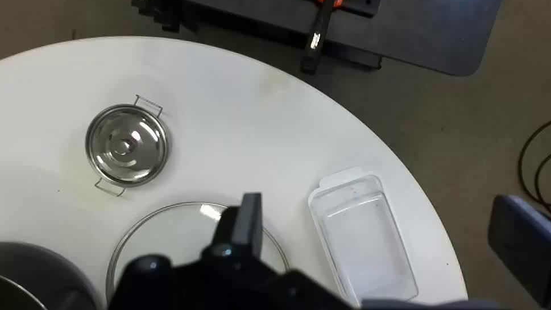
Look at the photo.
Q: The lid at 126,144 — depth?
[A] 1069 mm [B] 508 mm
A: [B] 508 mm
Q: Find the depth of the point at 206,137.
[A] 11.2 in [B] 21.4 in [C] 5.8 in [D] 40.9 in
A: [B] 21.4 in
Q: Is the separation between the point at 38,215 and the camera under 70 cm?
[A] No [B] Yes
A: [B] Yes
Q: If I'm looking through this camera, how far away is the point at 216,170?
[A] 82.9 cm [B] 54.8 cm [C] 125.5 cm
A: [B] 54.8 cm
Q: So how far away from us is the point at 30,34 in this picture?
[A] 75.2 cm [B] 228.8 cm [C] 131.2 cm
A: [C] 131.2 cm
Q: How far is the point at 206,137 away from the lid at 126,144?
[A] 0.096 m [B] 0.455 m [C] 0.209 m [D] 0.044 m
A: [A] 0.096 m
